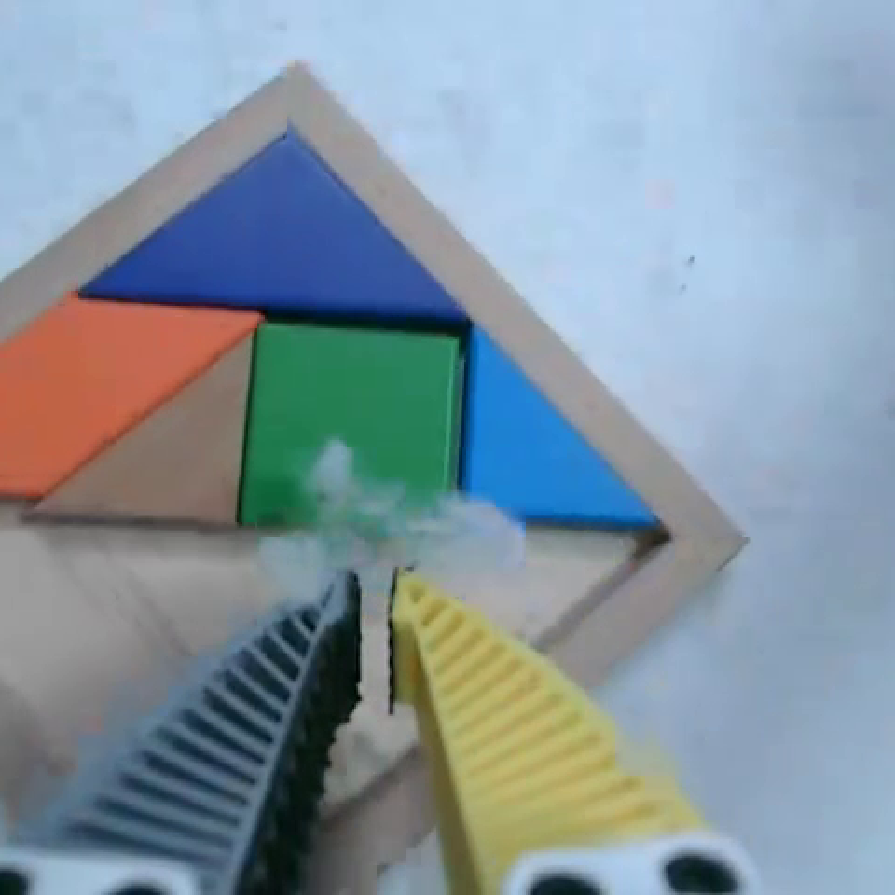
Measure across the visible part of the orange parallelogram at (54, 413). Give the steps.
Real size ≈ 2.6 cm
Opposite edges: (1, 344), (90, 459)
Size in pixels = √((90 − 1)² + (459 − 344)²) = 145 px
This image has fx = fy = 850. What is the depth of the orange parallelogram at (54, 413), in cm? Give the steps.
Depth = focal length × real size ÷ size in pixels = 850 × 2.6 ÷ 145 = 15.2 cm
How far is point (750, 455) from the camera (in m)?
0.157
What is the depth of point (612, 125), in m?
0.162
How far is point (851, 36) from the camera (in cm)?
16.5
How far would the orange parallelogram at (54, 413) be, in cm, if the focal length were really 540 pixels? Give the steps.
Depth = focal length × real size ÷ size in pixels = 540 × 2.6 ÷ 145 = 9.7 cm
